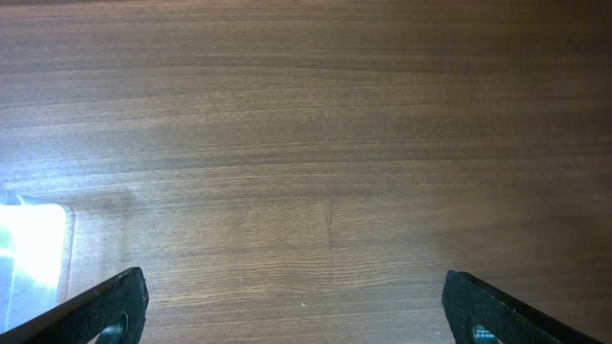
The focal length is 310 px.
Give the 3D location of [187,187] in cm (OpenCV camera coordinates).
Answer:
(-13.4, 2.0, 36.0)

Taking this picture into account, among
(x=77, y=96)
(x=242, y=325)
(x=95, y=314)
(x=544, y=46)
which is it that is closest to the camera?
(x=95, y=314)

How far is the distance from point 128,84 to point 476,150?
44.4cm

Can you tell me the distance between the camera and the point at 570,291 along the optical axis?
0.36 metres

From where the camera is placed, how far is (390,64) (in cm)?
41.0

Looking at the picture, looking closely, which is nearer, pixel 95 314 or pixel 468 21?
pixel 95 314

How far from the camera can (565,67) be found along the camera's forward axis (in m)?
0.43

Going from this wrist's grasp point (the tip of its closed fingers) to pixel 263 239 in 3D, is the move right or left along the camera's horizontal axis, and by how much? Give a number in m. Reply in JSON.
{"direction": "left", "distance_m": 0.045}

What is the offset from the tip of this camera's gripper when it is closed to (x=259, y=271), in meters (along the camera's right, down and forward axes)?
(-0.048, 0.078, 0.251)

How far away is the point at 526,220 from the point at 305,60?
1.117 feet

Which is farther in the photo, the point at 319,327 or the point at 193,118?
the point at 193,118

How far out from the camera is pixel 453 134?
15.55 inches

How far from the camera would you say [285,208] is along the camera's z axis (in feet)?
1.19

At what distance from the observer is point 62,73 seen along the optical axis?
1.244ft

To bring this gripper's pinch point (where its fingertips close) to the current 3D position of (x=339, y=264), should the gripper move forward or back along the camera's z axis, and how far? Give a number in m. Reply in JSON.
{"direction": "forward", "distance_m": 0.258}

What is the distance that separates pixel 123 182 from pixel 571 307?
21.30 inches

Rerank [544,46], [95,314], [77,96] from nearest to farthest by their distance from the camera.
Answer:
1. [95,314]
2. [77,96]
3. [544,46]

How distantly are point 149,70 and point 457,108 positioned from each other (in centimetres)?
39.7

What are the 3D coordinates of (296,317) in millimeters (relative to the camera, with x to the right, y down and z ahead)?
(-7, 161, 339)

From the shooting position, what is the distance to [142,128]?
1.217 feet

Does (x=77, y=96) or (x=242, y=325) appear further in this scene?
(x=77, y=96)

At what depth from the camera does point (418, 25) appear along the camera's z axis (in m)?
0.42

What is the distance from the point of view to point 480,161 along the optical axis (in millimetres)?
390

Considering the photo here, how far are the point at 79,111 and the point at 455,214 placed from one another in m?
0.47

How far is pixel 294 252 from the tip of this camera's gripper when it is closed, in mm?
265

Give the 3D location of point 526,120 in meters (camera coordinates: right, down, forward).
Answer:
(0.295, -0.066, 0.405)

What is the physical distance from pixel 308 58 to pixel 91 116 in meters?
0.28
